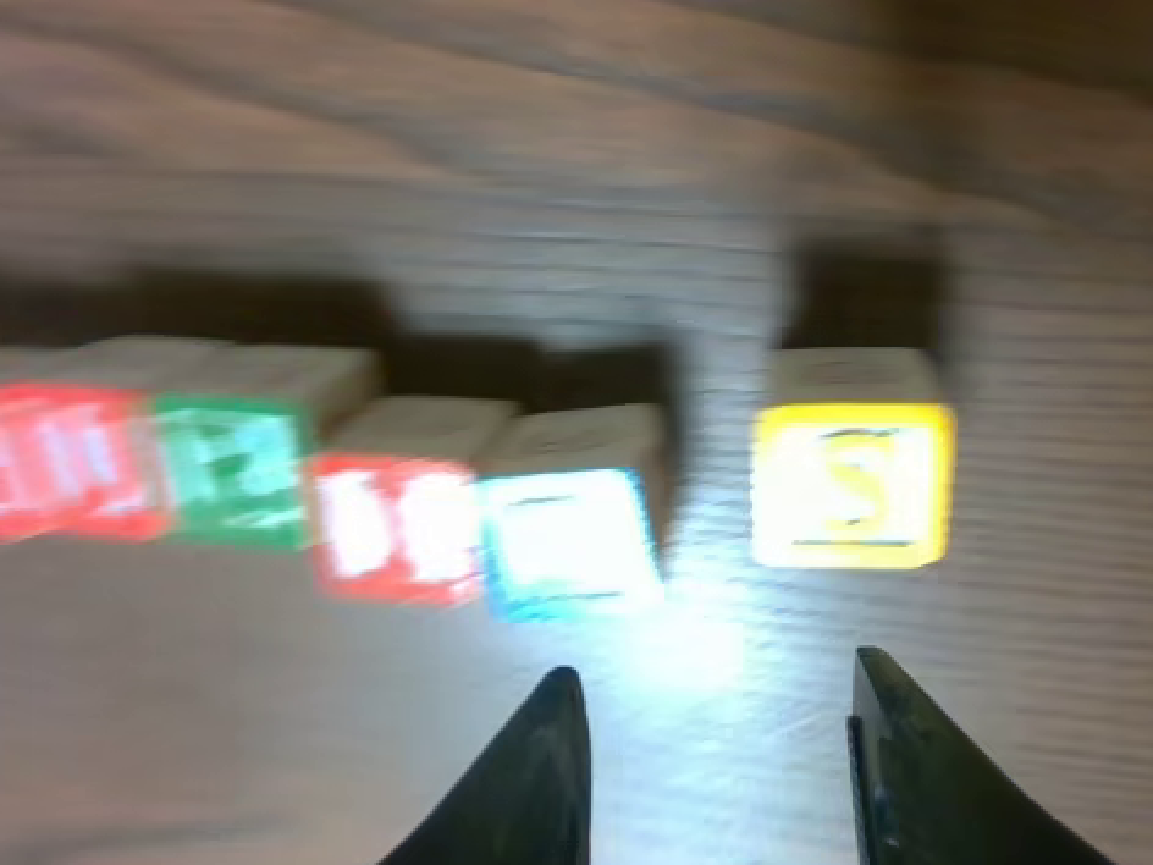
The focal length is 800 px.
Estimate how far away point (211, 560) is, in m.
0.190
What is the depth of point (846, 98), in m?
0.135
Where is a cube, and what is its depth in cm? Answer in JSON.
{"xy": [853, 445], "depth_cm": 12.8}
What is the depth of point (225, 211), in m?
0.154
